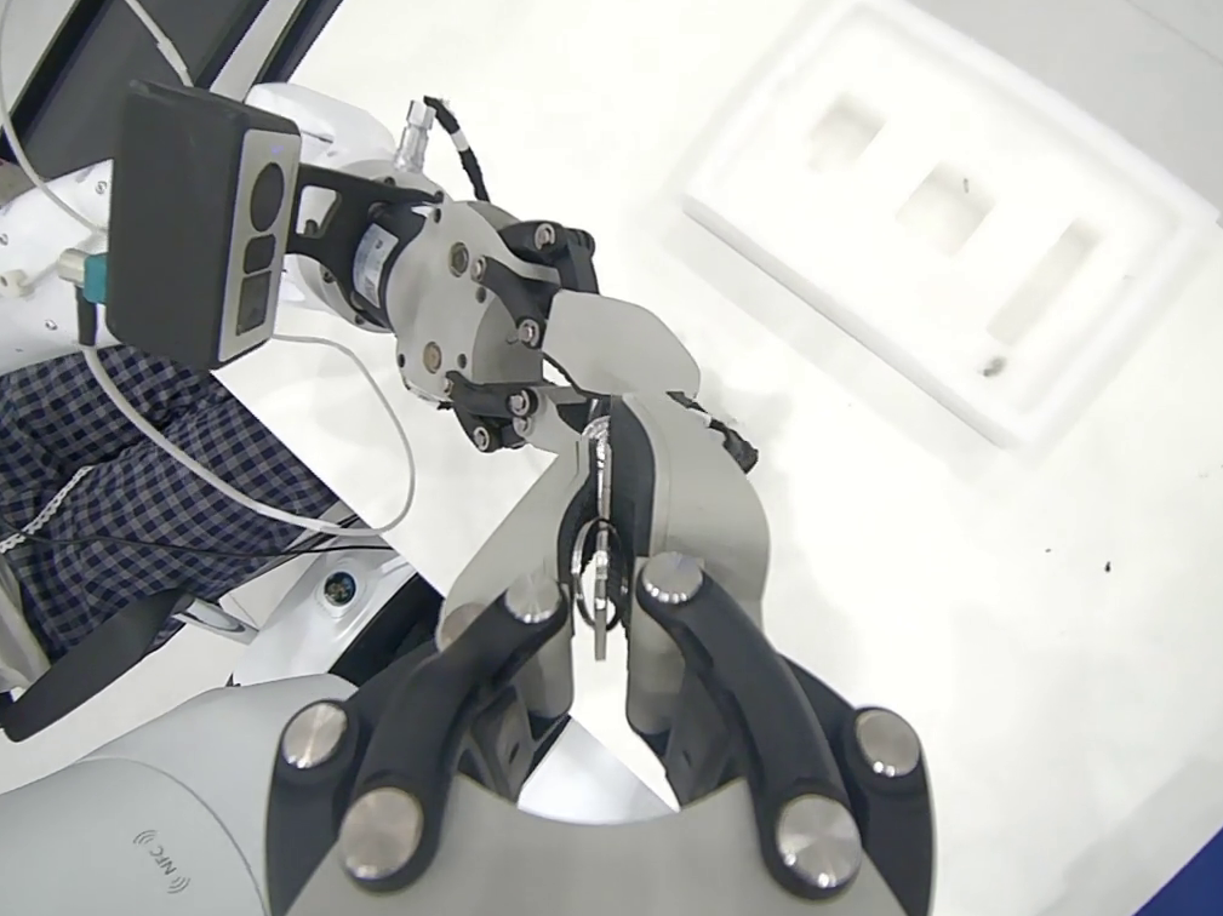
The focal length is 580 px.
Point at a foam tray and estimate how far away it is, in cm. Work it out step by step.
Location: (944, 221)
Opposite edges: (765, 71), (1132, 345)
Span in pixels = √((1132 - 765)² + (345 - 71)²) = 458 px
True span ≈ 33.9 cm
Distance = focal length × true span / span in pixels = 580 × 33.9 / 458 = 42.9 cm
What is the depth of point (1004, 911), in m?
0.41
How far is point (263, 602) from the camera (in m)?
1.13
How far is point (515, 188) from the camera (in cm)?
49.7
